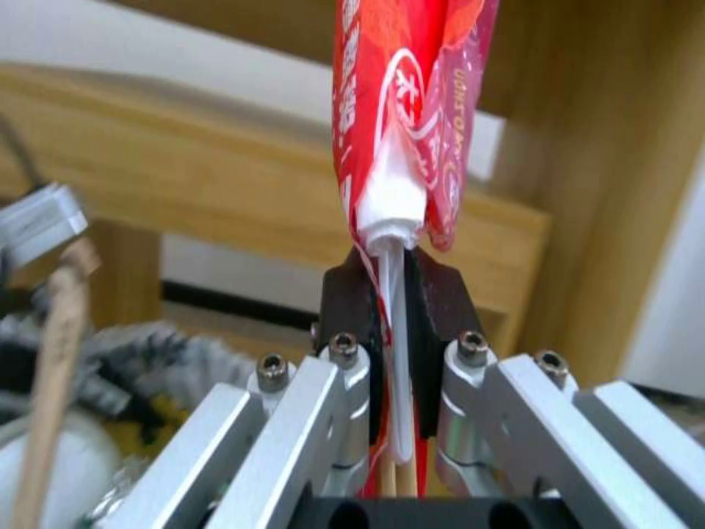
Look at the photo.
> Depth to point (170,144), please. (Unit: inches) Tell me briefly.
Along the camera's viewing axis, point (170,144) is 12.7 in out.
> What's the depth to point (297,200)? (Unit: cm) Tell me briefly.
The distance from the camera to point (297,200) is 33.7 cm.
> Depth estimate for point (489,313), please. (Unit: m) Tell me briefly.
The camera sees point (489,313) at a depth of 0.372 m.
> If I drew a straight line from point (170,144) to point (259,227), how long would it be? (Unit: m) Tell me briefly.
The direct distance between point (170,144) and point (259,227) works out to 0.097 m.
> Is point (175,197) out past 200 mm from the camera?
yep
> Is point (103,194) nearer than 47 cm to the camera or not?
yep
